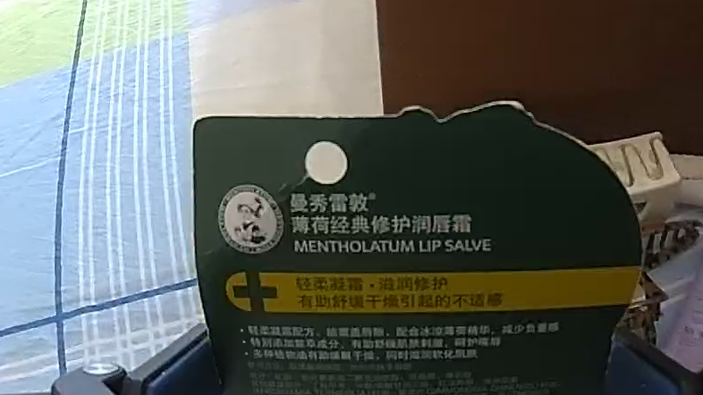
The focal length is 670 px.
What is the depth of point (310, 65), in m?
0.350
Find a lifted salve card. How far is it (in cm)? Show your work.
Position in the image: (413, 291)
Edges: (205, 314), (632, 295)
Apparent span = √((632 − 205)² + (314 − 295)²) = 427 px
Real span ≈ 8.0 cm
Depth = focal length × real span ÷ apparent span = 670 × 8.0 ÷ 427 = 12.6 cm
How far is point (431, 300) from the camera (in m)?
0.118
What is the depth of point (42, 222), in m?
0.284
